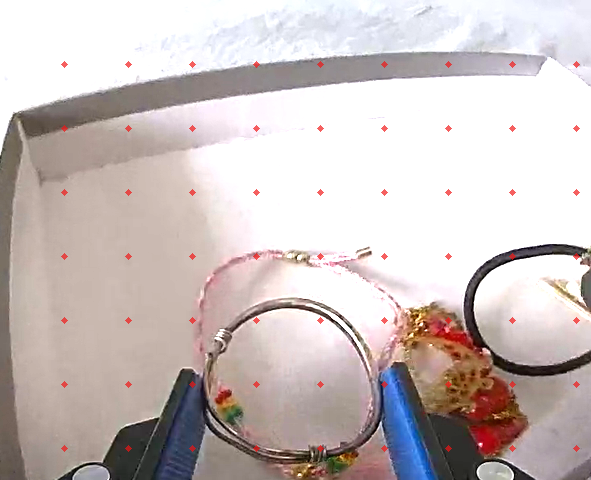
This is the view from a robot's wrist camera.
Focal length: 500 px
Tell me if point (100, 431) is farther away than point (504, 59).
No.

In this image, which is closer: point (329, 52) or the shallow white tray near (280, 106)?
The shallow white tray near (280, 106) is closer.

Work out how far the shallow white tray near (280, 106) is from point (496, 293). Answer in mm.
My estimate is 123 mm.

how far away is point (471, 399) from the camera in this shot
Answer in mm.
Looks like 134 mm.

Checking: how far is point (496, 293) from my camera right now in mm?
Point (496, 293) sits about 178 mm away.

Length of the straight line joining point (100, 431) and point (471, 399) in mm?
108 mm or so.

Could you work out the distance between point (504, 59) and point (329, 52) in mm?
Estimated: 114 mm.

